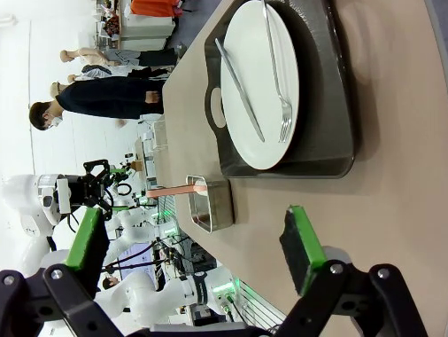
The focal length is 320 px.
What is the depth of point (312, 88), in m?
0.378
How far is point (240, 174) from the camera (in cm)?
58.0
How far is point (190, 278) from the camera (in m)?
1.099
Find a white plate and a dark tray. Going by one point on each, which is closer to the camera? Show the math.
White plate: pixel (246, 43), depth: about 51.1 cm
Dark tray: pixel (320, 151), depth: about 37.5 cm
Compare the depths: 37.5 < 51.1
Closer: dark tray
